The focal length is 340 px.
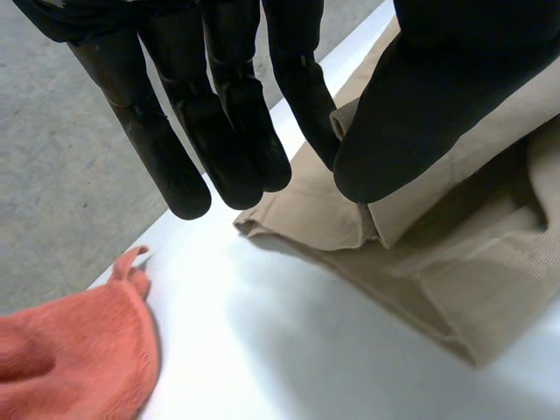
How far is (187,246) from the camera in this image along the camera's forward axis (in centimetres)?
39.9

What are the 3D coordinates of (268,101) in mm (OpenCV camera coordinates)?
(-26, -230, 709)

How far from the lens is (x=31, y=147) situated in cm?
52.3

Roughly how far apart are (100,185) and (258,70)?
0.374m

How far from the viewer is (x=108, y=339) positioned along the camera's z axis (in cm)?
28.6

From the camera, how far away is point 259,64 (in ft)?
2.278

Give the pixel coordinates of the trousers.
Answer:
(491, 262)

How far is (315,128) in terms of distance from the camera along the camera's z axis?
0.145 metres

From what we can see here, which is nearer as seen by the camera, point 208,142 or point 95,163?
point 208,142

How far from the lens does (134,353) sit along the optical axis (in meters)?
0.257

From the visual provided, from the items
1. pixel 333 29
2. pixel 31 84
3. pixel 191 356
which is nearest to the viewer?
pixel 191 356

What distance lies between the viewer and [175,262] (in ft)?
1.267

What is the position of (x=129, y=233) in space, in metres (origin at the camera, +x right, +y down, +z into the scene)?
(-0.267, 0.036, 0.606)

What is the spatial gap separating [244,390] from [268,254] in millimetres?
112

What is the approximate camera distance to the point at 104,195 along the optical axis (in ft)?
1.901

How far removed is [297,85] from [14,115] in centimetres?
55.1

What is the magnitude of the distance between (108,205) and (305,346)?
508 millimetres

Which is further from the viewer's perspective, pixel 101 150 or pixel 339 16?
pixel 339 16
